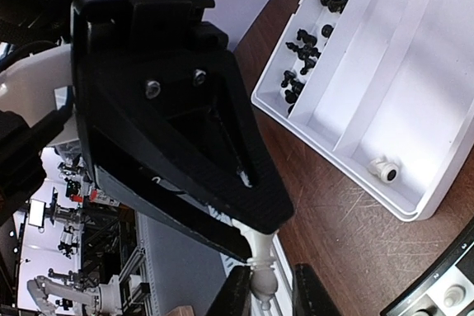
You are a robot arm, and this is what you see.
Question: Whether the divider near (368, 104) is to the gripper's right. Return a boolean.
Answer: True

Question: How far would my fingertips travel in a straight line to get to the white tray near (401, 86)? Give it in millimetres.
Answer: 226mm.

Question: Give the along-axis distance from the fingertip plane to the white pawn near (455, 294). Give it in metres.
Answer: 0.02m.

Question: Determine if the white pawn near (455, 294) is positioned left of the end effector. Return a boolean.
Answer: False

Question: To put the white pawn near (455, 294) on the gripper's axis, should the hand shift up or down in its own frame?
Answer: Down.

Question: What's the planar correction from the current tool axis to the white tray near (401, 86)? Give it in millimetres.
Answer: Right: 129mm, up: 23mm.

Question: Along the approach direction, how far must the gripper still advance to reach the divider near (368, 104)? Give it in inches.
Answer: 7in.

